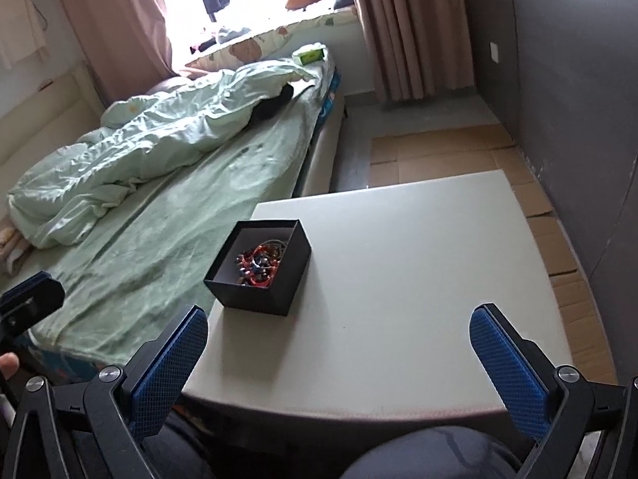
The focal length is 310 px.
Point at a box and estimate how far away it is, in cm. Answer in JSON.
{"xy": [277, 290], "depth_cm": 34.7}
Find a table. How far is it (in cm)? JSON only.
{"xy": [408, 274], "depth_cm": 36.4}
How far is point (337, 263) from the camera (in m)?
0.409
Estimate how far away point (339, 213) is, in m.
0.484
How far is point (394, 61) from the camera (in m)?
1.524
